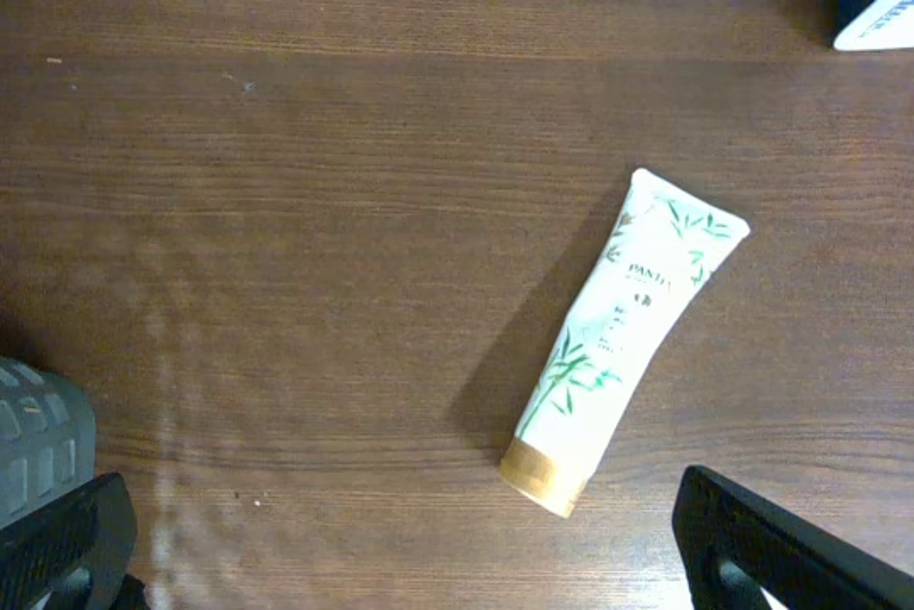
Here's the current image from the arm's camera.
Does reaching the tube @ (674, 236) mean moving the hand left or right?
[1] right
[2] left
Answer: 1
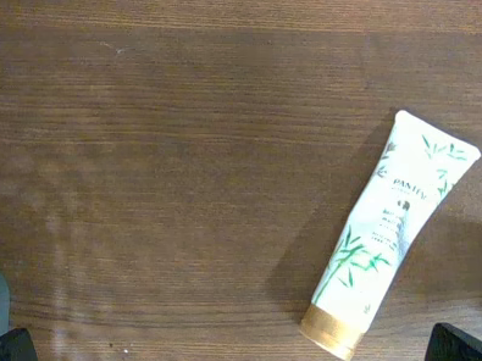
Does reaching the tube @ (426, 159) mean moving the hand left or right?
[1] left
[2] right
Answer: 2
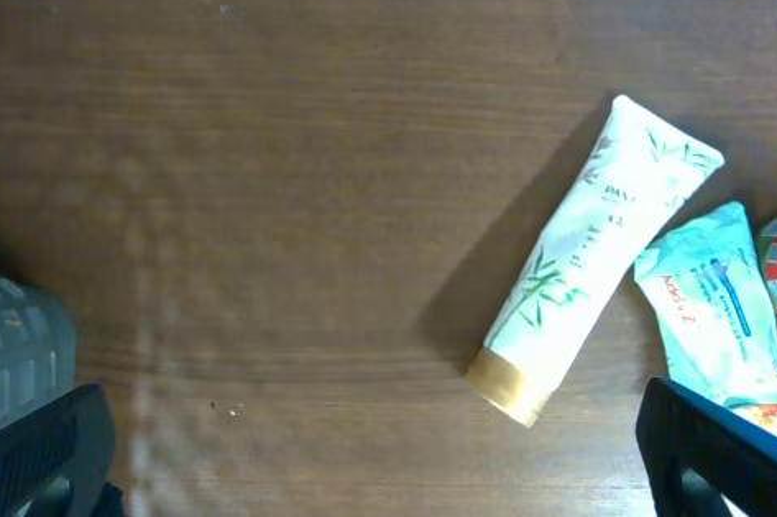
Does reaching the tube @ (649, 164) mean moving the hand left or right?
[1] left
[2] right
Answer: 2
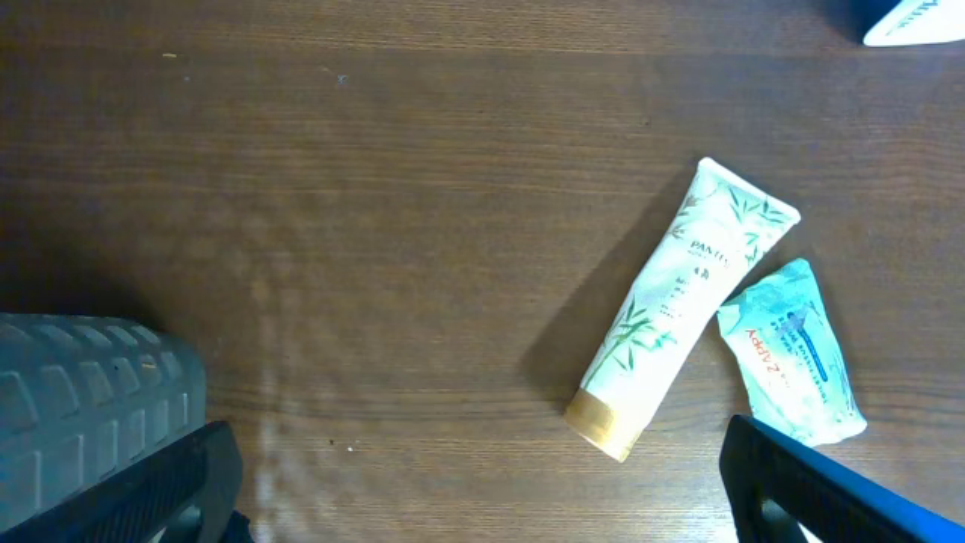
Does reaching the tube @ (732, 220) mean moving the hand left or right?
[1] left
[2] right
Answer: 2
